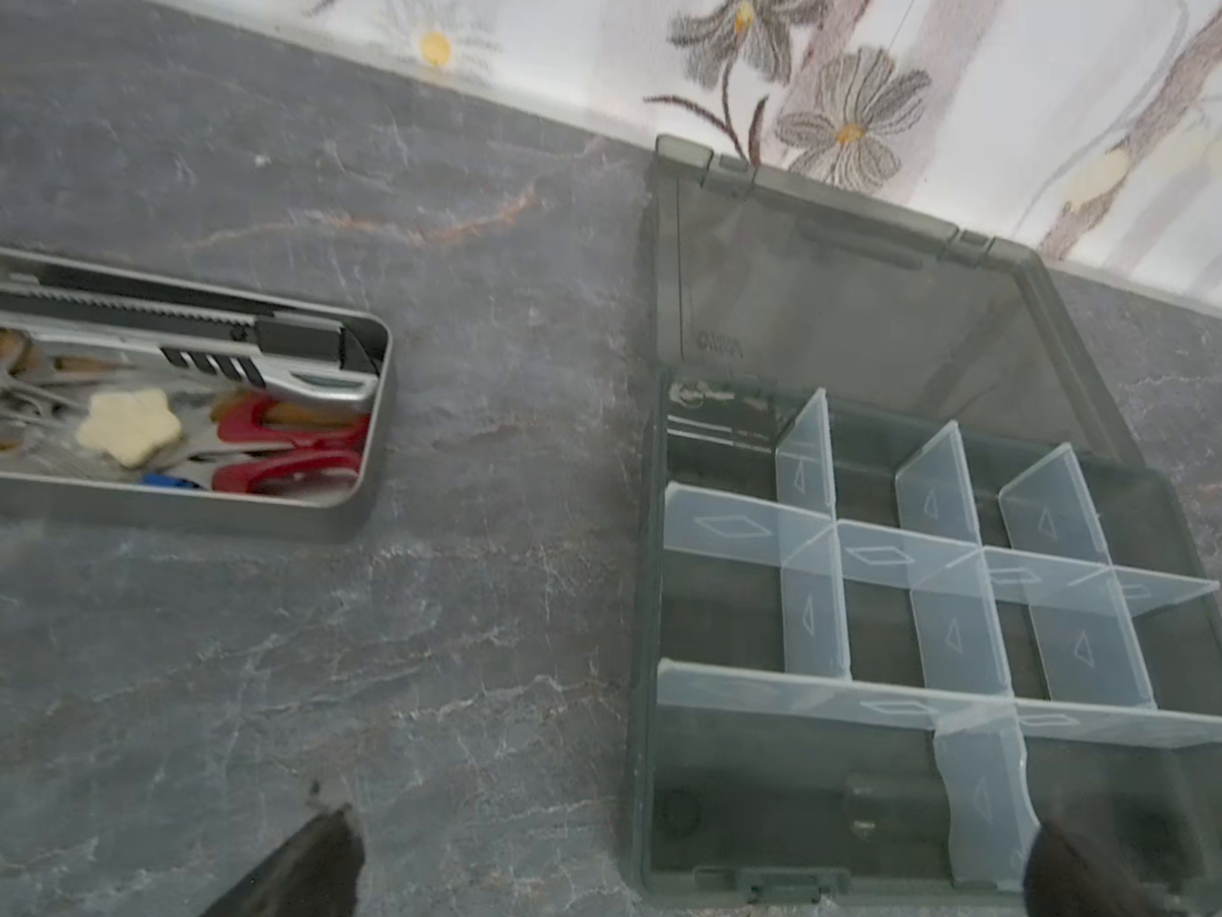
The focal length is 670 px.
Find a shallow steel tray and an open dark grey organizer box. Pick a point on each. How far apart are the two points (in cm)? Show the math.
Shallow steel tray: at (49, 504), depth ≈ 23.6 cm
Open dark grey organizer box: at (649, 658), depth ≈ 23.5 cm
Difference across the image ≈ 21.8 cm
Depth difference = 23.6 − 23.5 = 0.1 cm
Distance = √(difference across the image² + depth difference²) = √(21.8² + 0.1²) = 21.8 cm
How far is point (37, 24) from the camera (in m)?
0.338
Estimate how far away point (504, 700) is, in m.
0.261
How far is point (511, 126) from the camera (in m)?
0.411
